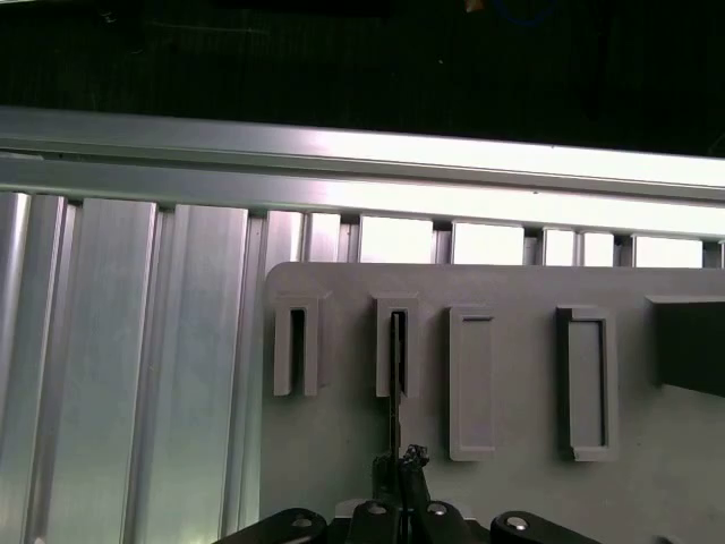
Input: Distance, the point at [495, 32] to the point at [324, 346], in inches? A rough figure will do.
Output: 42 in
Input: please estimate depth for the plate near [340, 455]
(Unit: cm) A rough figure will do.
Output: 18 cm
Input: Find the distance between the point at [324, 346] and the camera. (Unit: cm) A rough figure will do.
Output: 18 cm
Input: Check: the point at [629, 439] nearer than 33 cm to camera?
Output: yep
